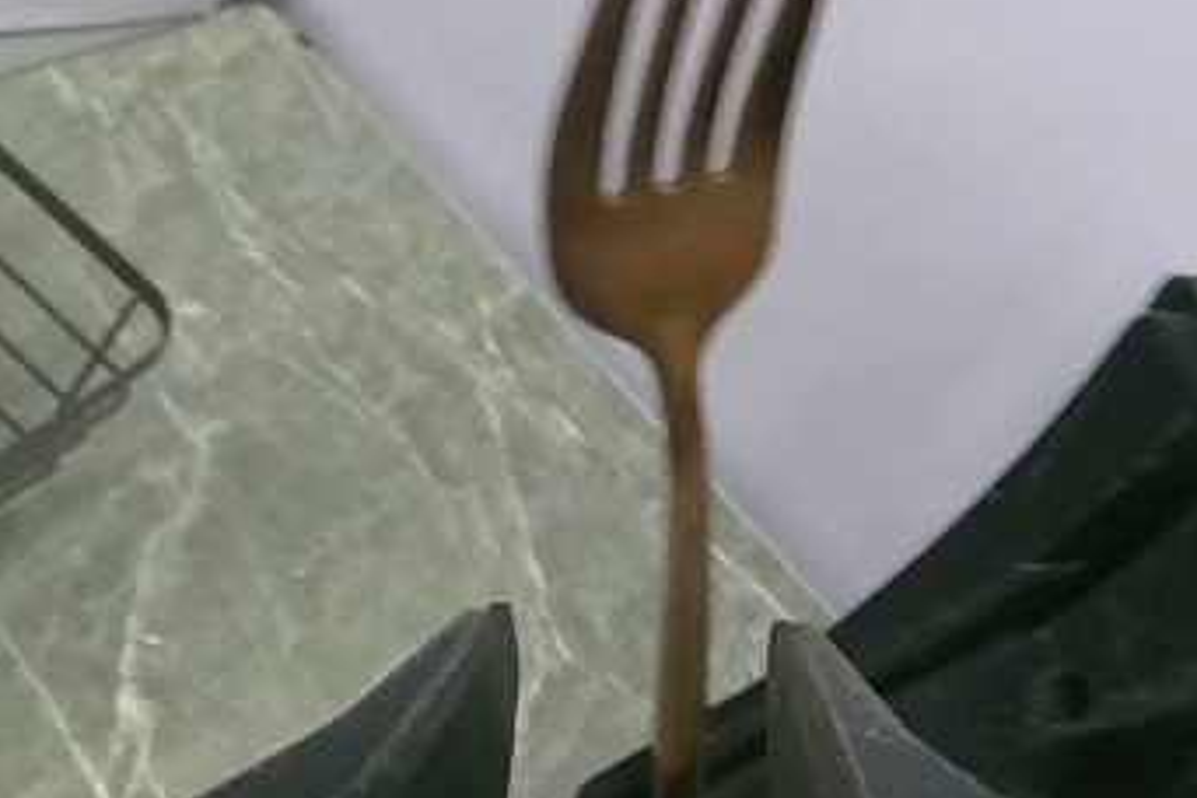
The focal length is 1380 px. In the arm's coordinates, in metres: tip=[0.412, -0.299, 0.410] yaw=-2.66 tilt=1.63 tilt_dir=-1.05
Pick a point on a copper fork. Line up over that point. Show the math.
Copper fork: pixel (691, 232)
Where the gripper would land: below the image
Error right in the image ~ -0.014 m
Error up in the image ~ 0.031 m
Image right, in the arm's axes = (cos(yaw), sin(yaw)) = (cos(-2.66), sin(-2.66)) = (-0.886, -0.463)
Image up, in the arm's axes = (-sin(yaw), cos(yaw)) = (0.463, -0.886)
Move = error right * image right + error up * image up = -0.014 * (-0.886, -0.463) + 0.031 * (0.463, -0.886) = (0.027, -0.021) m
New position = tip + move = (0.412, -0.299) + (0.027, -0.021) = (0.439, -0.320) m
Length of the move = sqrt(0.027**2 + (-0.021)**2) = 0.034 m
Lined up before moving (within 0.02 m)? 0.034 >= 0.02, so no
